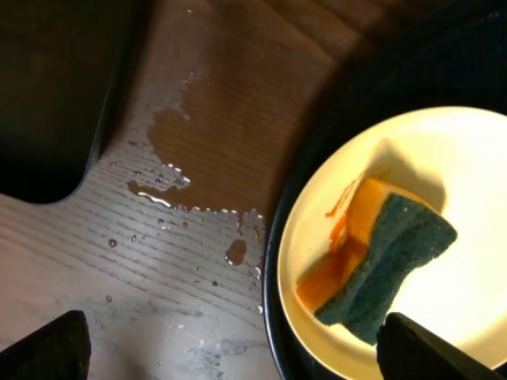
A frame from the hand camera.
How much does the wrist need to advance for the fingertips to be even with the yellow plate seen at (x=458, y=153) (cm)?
About 14.2 cm
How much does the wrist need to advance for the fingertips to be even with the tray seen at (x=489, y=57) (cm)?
About 15.3 cm
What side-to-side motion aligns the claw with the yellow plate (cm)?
13.4 cm to the right
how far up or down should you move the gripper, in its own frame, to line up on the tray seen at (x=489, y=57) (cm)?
5.3 cm up
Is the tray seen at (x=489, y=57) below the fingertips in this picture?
No
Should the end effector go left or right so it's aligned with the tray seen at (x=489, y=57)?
Right
